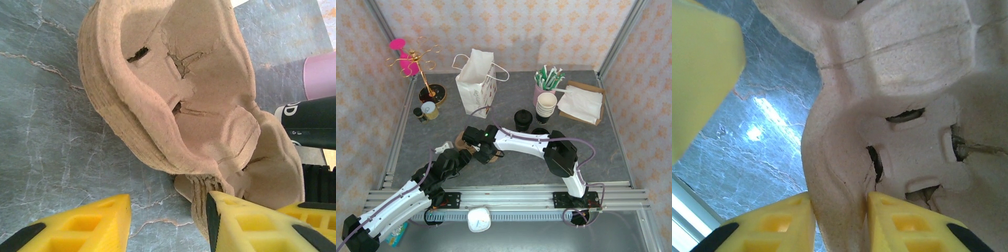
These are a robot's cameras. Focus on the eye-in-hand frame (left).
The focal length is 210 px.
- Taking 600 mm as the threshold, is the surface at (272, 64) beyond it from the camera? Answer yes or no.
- No
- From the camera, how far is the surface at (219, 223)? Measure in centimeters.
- 7.0 cm
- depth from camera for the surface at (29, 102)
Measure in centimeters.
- 11.3 cm
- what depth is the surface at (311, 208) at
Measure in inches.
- 5.1 in
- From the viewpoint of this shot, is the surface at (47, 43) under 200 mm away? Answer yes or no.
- Yes
